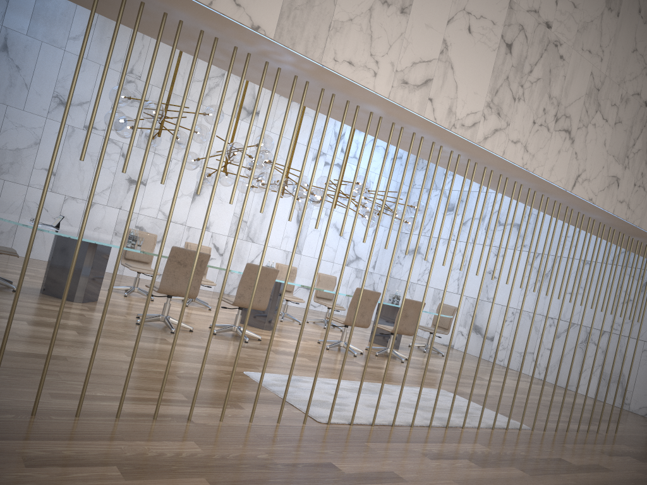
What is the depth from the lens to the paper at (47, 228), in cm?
648.0
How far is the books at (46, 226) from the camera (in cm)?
656.6
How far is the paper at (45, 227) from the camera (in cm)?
648.0
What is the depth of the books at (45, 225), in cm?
664.8
